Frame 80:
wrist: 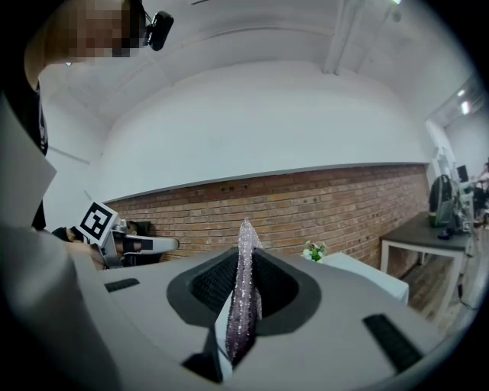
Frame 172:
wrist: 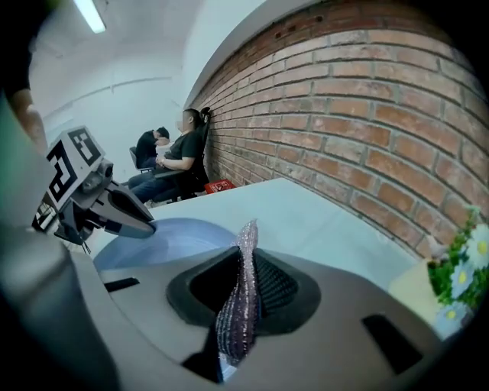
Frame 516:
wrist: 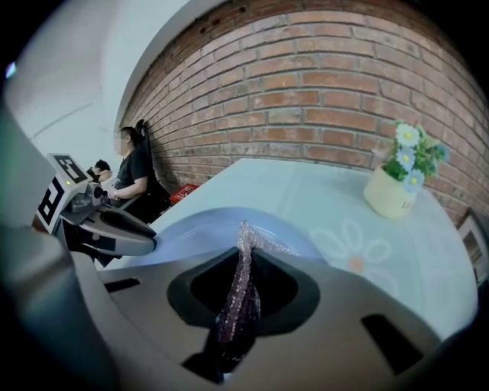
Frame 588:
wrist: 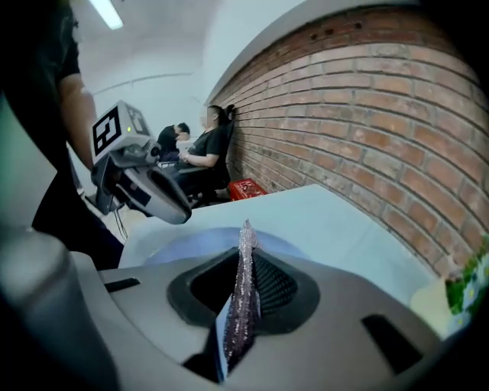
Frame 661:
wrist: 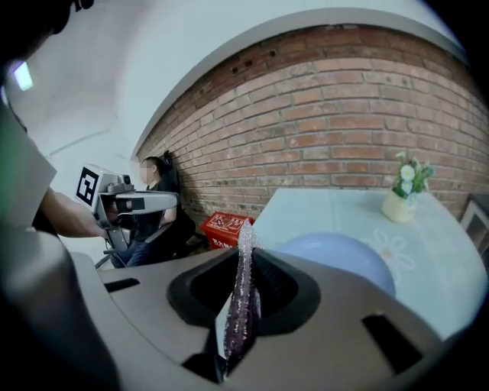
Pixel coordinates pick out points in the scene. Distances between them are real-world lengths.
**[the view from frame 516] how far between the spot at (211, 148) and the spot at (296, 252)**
About 57.4 cm.

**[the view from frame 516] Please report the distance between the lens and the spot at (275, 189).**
About 27.2 cm.

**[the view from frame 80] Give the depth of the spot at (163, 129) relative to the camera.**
About 100.5 cm.

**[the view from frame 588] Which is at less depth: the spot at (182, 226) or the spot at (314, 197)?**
The spot at (182, 226).

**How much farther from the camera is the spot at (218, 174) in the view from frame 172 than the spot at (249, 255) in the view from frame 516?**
101.7 cm.

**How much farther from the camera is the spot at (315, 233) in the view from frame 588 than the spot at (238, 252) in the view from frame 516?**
11.2 cm.

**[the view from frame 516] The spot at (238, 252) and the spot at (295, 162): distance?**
About 37.3 cm.

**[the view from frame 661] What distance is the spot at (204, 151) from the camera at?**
About 72.7 cm.

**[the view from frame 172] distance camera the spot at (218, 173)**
About 110.9 cm.

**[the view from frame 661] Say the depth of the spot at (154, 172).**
About 84.2 cm.

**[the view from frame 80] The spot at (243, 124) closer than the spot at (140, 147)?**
Yes.

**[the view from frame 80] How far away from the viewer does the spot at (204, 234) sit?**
About 89.6 cm.

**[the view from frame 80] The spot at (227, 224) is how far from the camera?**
About 88.6 cm.

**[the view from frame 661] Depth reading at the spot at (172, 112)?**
About 71.7 cm.

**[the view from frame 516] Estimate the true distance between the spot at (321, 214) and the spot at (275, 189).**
About 12.0 cm.

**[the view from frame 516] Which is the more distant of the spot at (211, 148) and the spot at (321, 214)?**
The spot at (211, 148).

